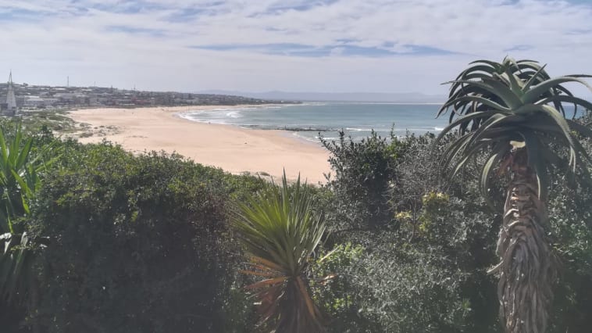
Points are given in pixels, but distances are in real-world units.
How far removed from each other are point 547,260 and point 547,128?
918 mm

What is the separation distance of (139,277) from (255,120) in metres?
64.4

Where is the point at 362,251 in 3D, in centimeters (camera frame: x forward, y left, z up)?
(452, -67, -85)

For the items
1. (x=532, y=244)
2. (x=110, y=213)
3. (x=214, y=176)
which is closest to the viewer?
(x=532, y=244)

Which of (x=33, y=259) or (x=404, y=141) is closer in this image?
(x=33, y=259)

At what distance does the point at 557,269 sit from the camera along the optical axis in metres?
3.75

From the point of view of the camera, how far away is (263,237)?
13.0 ft

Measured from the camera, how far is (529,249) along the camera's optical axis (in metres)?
3.12

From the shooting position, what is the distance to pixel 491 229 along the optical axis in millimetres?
4105

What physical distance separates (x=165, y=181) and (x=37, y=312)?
1.60 m

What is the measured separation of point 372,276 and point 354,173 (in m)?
2.06

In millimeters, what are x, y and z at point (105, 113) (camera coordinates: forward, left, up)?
(71312, 30072, 8302)

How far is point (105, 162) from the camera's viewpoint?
4293 millimetres

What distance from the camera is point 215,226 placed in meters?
4.18

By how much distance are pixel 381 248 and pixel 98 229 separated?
2.55m

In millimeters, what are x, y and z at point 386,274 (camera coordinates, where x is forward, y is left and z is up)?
(3744, -746, -894)

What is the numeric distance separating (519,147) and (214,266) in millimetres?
2723

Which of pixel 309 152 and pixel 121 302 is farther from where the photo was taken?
pixel 309 152

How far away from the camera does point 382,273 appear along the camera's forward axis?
3768mm

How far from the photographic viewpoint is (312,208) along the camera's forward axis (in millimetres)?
5094

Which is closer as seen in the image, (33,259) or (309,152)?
(33,259)

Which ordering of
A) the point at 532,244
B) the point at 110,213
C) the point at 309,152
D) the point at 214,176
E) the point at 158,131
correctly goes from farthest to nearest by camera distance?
the point at 158,131 > the point at 309,152 > the point at 214,176 > the point at 110,213 > the point at 532,244

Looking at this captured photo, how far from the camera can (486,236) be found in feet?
13.2
